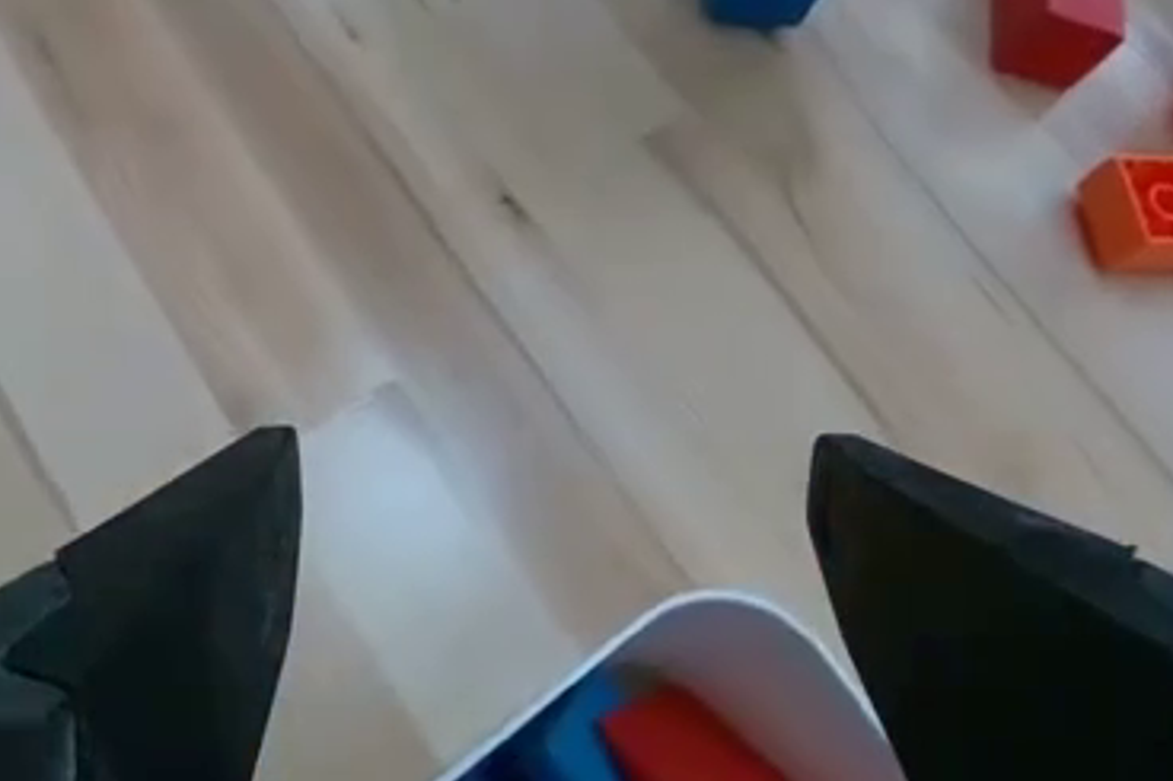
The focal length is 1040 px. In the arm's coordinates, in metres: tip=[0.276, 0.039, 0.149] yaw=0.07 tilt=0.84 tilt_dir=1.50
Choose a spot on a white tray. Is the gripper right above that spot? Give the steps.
White tray: pixel (712, 642)
Going straight down, the gripper lands at: (414, 670)
Error right in the image ~ 0.051 m
Error up in the image ~ -0.003 m
Image right, in the arm's axes = (cos(yaw), sin(yaw)) = (cos(0.07), sin(0.07)) = (0.998, 0.070)
Image up, in the arm's axes = (-sin(yaw), cos(yaw)) = (-0.070, 0.998)
Move = error right * image right + error up * image up = 0.051 * (0.998, 0.070) + (-0.003) * (-0.070, 0.998) = (0.051, 0.001) m
Goal = tip + move = (0.276, 0.039) + (0.051, 0.001) = (0.327, 0.040) m
Length of the move = sqrt(0.051**2 + 0.001**2) = 0.051 m
Lined up (within 0.02 m)? 0.051 >= 0.02, so no
